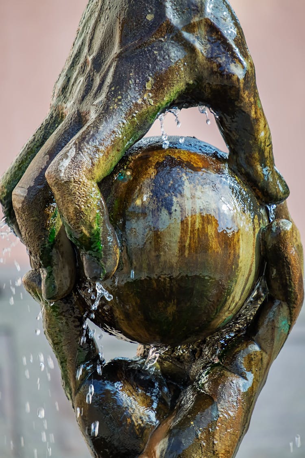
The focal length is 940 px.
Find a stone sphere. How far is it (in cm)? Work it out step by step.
Position in the image: (179, 244)
Edges: (171, 344), (188, 139)
Apparent span = √((188 - 171)² + (344 - 139)²) = 206 px
True span ≈ 12.0 cm
Depth = focal length × true span / apparent span = 940 × 12.0 / 206 = 54.8 cm
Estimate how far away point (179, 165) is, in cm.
55.1
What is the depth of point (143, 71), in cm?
52.5
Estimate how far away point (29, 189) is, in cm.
54.1
